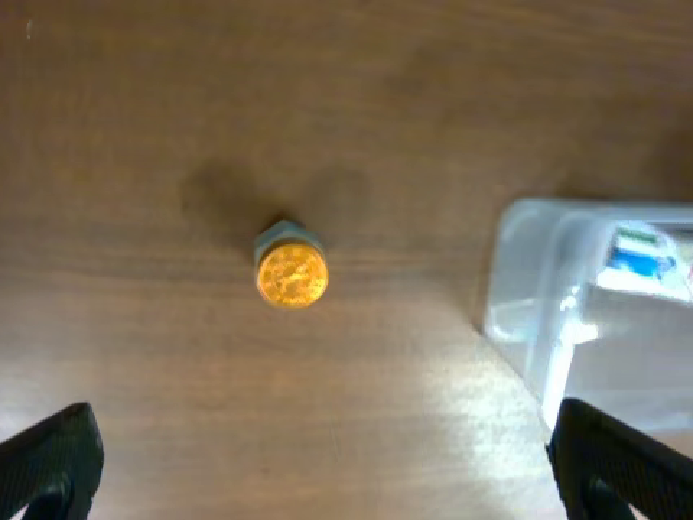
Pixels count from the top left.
What's the z-distance of the spot at (685,373) from the camera, in cm? Roughly is fine. Number only.
=> 42
Give me the depth of the spot at (350,494). Use cm. Roughly is fine. Number only.
=> 38
What's the distance between the spot at (201,269) and the spot at (644,201), in cm? Roughly is fine. Number only.
=> 33
Given the spot at (644,201) and the spot at (146,275), return the one closer to the camera.
=> spot at (146,275)
Depth estimate for the spot at (201,269), please. Use cm. Roughly is fine. Number only.
=> 30
Check whether the distance from the camera to the spot at (195,213) is below 40 centimeters. Reply YES or NO.
=> YES
